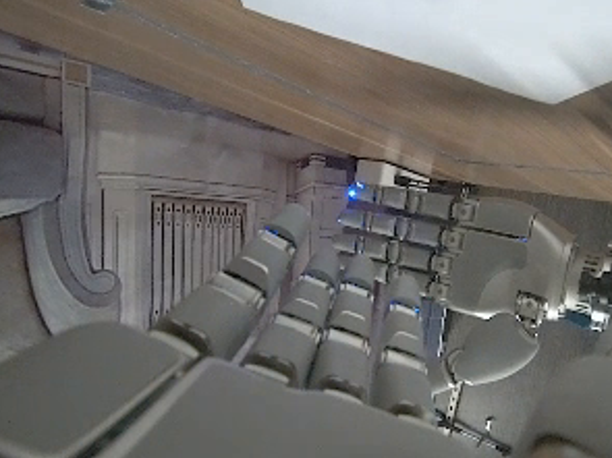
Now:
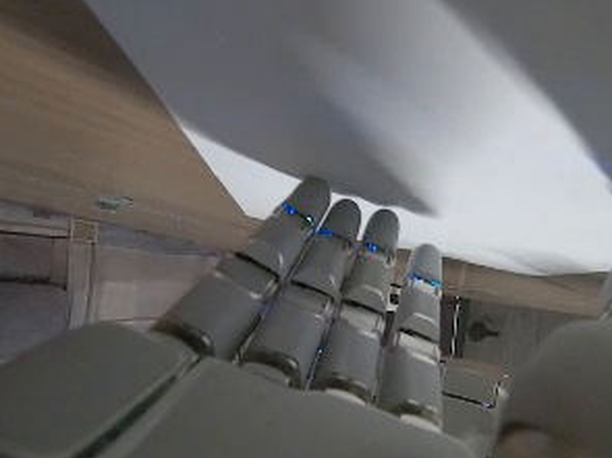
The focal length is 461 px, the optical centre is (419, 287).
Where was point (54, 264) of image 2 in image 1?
[48, 105]
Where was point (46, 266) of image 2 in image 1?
[39, 106]
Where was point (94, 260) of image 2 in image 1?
[88, 106]
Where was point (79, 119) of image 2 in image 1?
out of view
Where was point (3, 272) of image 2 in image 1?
out of view
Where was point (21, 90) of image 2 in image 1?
out of view
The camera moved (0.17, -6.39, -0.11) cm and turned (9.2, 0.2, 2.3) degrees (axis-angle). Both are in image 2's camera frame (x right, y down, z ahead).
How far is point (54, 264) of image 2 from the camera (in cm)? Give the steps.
In image 1: (48, 105)
Lens distortion: small, but non-square pixels can throw off triangulation
Depth by eye ≈ 55.5 cm
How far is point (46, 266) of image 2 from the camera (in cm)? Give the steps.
In image 1: (39, 106)
Lens distortion: small, but non-square pixels can throw off triangulation
Depth by eye ≈ 54.9 cm
